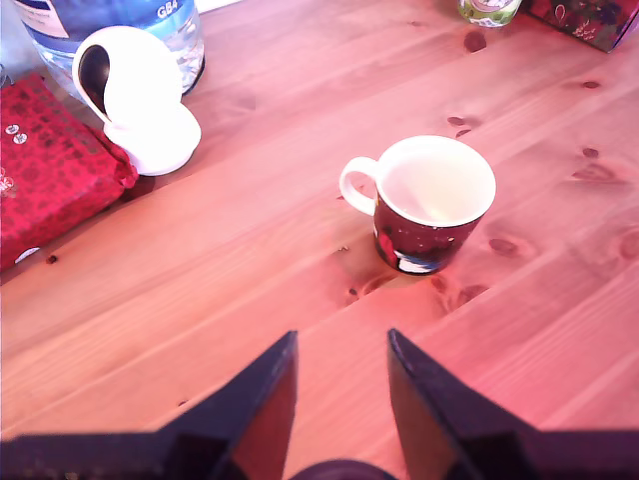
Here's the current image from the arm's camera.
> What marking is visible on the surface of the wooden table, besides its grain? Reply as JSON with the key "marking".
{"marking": "dark knots"}
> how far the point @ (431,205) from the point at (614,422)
198 mm
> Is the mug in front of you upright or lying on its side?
The mug is standing upright.
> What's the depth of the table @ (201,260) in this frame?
363 mm
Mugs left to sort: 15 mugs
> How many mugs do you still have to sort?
There are 15 mugs left to sort.
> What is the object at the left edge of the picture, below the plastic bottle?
It is a red, patterned package or fabric-like item with a few shiny round decorations.
